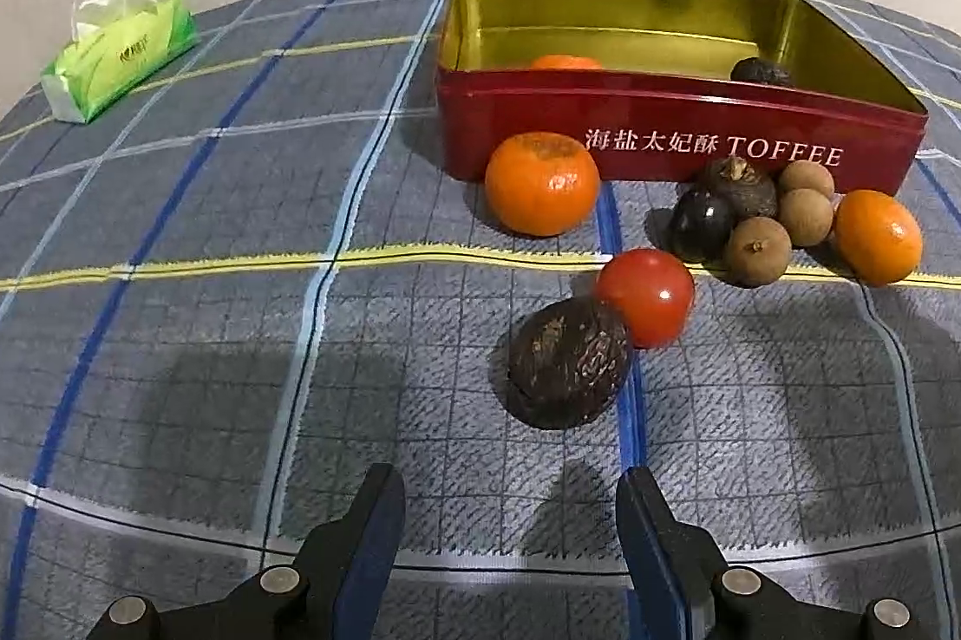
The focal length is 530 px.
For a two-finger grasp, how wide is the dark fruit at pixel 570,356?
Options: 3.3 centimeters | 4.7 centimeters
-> 3.3 centimeters
